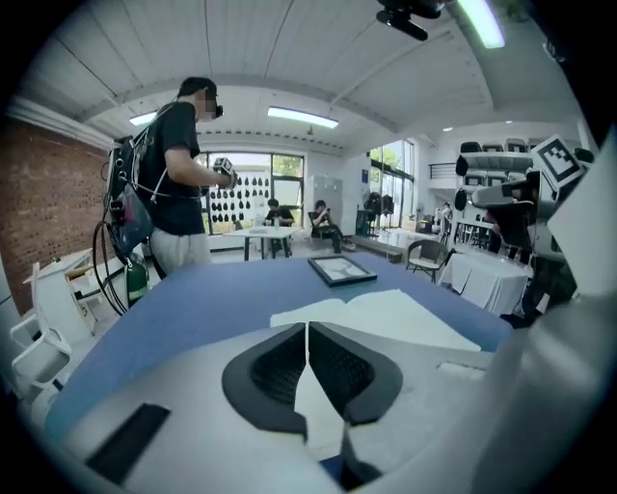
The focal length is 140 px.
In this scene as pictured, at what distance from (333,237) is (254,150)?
3.183m

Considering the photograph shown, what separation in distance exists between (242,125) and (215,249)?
318.5cm

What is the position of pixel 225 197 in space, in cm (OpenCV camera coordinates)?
(-223.1, -136.1, 351.9)

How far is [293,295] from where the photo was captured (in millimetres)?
342

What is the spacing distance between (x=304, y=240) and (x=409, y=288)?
149.21 inches

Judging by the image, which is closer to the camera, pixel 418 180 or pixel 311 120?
pixel 311 120

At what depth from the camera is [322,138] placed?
134.46 inches

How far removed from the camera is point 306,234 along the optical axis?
13.644ft

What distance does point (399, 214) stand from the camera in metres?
6.176

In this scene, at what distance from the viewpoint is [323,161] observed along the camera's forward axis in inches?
161.08

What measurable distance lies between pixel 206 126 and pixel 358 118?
10.837ft

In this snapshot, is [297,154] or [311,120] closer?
[311,120]

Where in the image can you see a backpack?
(131, 220)

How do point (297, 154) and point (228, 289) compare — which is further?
point (297, 154)

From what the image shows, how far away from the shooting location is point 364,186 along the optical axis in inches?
188.54

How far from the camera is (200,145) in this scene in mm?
2708

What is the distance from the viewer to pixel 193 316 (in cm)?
24.3

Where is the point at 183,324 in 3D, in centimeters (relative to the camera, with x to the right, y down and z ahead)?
(-24.8, 15.5, 21.8)
